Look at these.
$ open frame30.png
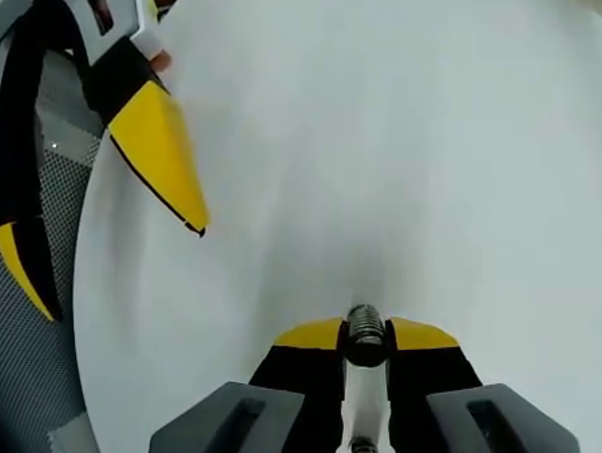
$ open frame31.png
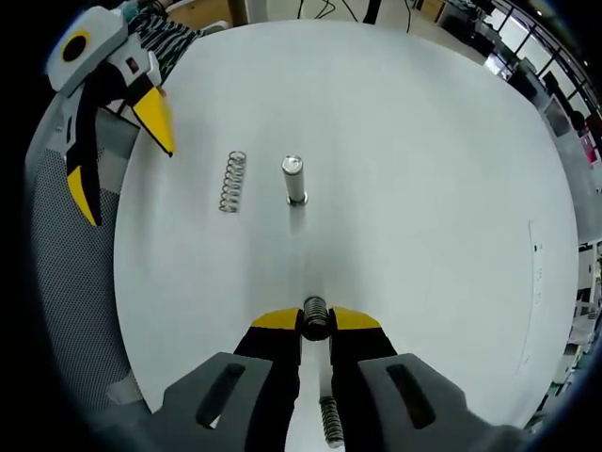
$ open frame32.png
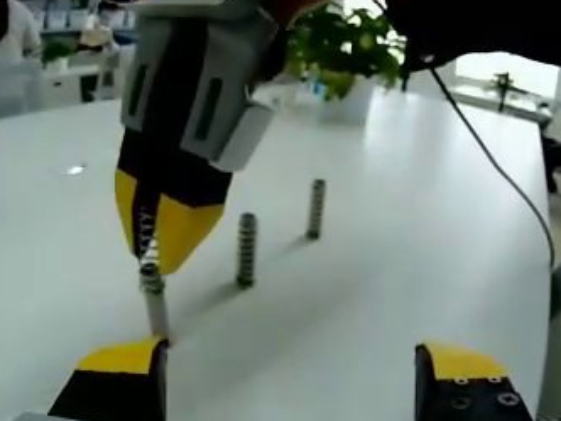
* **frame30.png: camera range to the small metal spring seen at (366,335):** 4 inches.
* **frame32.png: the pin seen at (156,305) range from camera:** 8 inches.
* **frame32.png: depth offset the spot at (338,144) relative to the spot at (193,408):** 20 inches.
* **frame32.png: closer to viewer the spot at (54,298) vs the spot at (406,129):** The spot at (54,298).
